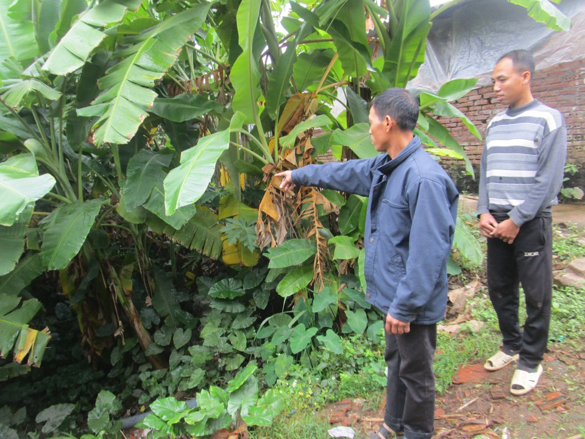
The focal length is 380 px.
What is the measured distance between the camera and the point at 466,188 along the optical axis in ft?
22.3

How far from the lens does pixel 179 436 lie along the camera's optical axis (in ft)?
9.04

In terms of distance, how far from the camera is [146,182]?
338 centimetres

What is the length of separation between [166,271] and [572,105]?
247 inches

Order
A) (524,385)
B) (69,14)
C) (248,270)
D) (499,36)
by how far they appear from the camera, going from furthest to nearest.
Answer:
1. (499,36)
2. (248,270)
3. (69,14)
4. (524,385)

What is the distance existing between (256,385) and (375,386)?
846mm

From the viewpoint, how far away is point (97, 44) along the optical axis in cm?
264

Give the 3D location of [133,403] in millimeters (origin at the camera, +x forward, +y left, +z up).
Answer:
(4266, 1772, -2050)

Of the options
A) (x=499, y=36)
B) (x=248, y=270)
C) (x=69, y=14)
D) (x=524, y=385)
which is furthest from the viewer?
(x=499, y=36)

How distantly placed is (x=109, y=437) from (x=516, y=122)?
3938mm

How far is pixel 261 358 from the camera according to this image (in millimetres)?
3564

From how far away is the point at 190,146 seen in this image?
13.7ft

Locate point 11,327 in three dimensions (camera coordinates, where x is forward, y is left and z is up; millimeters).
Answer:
(2953, 2173, -831)

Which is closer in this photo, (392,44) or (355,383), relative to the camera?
(355,383)

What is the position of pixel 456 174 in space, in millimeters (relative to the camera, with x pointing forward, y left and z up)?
(6871, -2952, 816)

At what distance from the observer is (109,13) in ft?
9.28

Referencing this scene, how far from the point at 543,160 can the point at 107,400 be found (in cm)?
389

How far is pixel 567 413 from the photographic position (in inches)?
88.4

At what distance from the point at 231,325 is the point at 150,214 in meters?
1.31

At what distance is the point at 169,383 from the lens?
3.86 m

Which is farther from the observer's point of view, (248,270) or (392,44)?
(248,270)

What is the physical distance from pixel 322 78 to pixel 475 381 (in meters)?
2.85

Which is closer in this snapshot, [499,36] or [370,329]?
[370,329]
